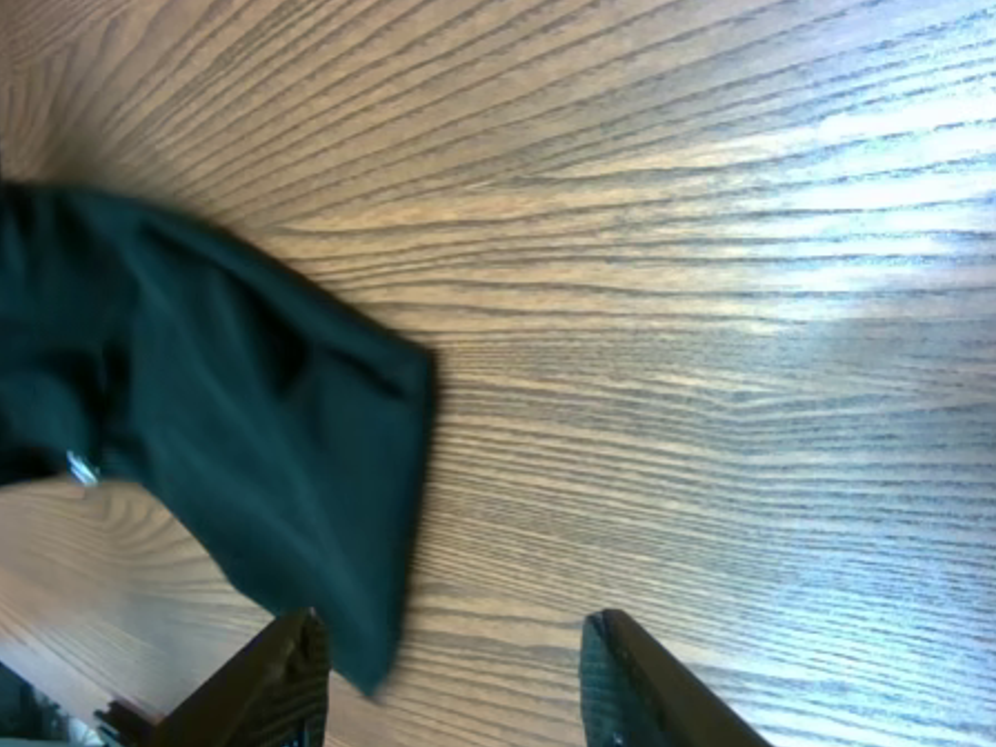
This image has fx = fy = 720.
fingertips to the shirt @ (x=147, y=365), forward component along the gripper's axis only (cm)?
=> approximately 29.8 cm
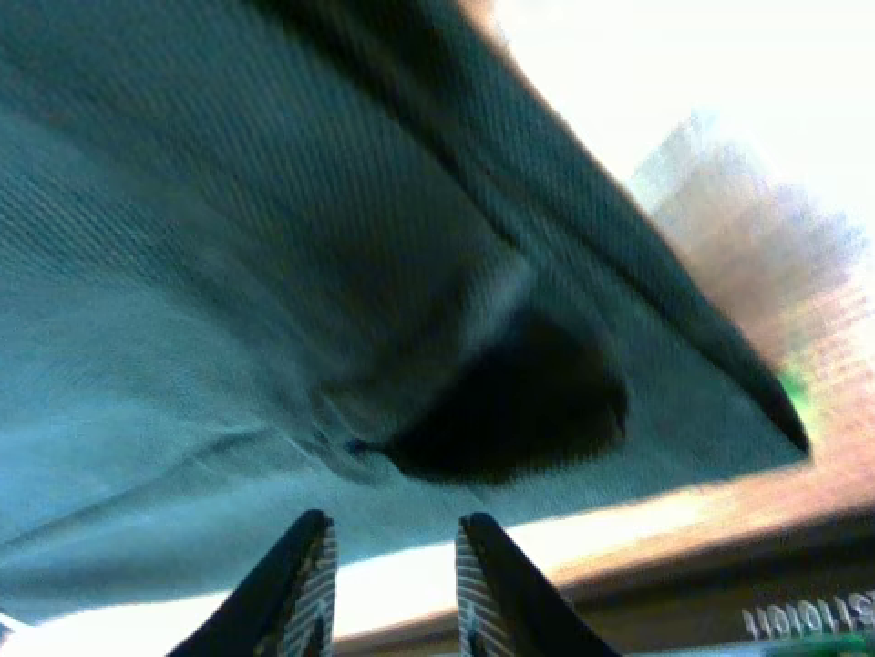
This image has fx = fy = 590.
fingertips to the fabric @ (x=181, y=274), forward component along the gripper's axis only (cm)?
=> approximately 1.8 cm
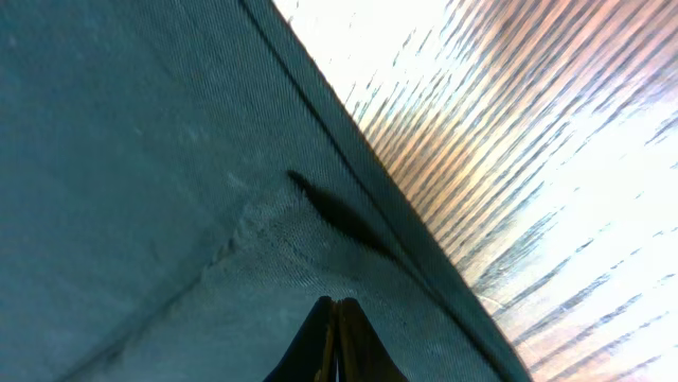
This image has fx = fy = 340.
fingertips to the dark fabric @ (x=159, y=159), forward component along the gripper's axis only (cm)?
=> approximately 4.8 cm
